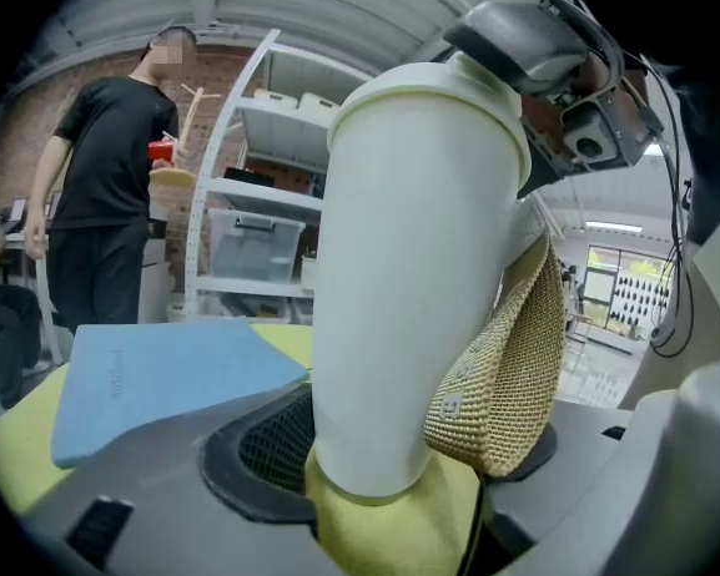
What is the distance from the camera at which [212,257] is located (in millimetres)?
746

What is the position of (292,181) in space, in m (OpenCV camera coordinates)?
(-0.538, -0.832, 1.348)

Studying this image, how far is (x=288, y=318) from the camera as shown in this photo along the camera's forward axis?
852 mm

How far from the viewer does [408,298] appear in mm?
47

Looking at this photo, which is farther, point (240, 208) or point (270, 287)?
point (240, 208)

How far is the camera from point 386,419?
54 millimetres

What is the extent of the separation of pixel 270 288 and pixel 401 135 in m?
0.922

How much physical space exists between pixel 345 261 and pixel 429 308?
0.027 metres

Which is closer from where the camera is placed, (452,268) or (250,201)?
(452,268)

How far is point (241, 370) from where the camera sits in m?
0.154

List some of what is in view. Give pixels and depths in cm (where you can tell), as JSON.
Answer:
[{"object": "woven strap", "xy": [508, 374]}, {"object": "blue mat", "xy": [162, 374]}, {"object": "yellow table", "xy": [13, 449]}, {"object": "white bottle", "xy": [414, 262], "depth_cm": 4.6}]

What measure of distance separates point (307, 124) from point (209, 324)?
103.1cm

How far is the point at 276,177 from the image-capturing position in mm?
1293

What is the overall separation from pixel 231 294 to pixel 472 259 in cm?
138.0

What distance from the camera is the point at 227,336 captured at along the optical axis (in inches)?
7.90

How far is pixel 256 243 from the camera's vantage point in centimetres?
79.3

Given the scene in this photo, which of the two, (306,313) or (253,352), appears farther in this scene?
(306,313)

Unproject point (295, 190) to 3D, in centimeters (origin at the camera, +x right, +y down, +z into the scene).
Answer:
(-51.8, -76.6, 137.2)
